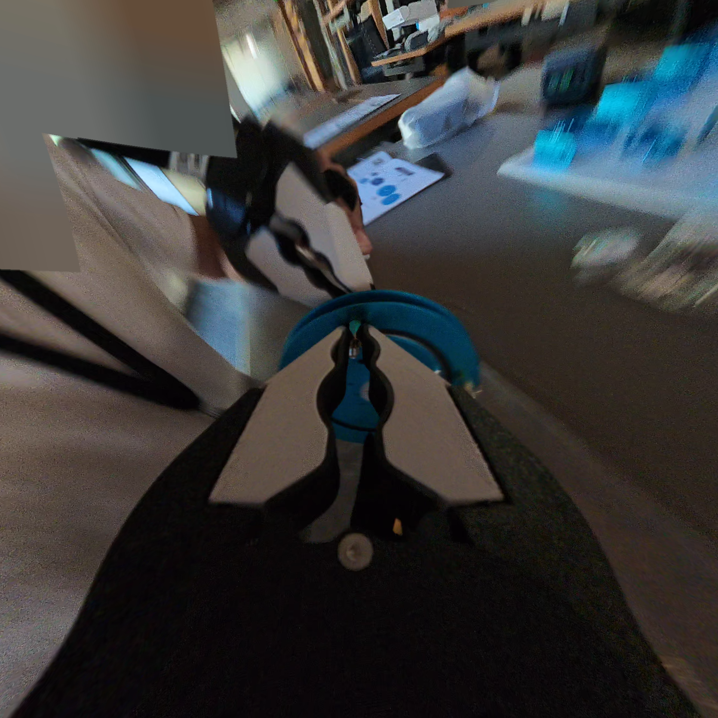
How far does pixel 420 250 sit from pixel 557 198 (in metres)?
0.15

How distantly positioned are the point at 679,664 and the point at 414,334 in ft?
0.53

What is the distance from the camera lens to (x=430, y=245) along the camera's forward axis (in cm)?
37.5

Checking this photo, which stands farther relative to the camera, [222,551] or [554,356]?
[554,356]

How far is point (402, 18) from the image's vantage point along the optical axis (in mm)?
2288

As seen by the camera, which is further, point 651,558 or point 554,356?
point 554,356

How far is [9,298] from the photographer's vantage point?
0.564 ft

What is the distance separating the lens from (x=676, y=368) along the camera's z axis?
177mm

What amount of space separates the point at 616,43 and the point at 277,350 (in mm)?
2476

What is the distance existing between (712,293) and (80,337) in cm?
41.3

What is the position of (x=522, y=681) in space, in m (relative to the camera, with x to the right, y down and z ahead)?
(0.021, 0.041, 0.039)

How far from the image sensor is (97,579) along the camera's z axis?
5.2 centimetres

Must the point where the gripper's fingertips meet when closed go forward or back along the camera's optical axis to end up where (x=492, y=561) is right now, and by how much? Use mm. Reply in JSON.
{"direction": "back", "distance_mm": 102}

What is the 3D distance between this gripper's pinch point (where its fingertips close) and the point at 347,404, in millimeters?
55

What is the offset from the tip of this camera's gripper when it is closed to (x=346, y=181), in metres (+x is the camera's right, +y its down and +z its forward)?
(-0.007, -0.098, 0.040)

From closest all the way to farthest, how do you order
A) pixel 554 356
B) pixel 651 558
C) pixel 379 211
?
pixel 651 558 → pixel 554 356 → pixel 379 211

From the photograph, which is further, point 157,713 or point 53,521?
point 53,521

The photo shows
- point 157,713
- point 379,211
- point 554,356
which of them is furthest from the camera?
point 379,211

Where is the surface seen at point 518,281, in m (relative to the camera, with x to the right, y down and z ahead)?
(0.146, -0.071, 0.275)

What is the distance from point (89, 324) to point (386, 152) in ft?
2.28

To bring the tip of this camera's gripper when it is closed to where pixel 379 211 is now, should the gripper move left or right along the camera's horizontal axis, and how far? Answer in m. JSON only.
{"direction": "right", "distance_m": 0.035}

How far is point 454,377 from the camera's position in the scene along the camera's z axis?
6.87 inches

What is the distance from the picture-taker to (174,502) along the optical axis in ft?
0.21

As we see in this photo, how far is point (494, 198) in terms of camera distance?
0.38 metres

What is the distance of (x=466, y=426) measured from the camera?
0.265 feet

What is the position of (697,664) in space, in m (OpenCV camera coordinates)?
(0.125, 0.113, 0.112)

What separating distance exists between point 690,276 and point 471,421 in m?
0.25
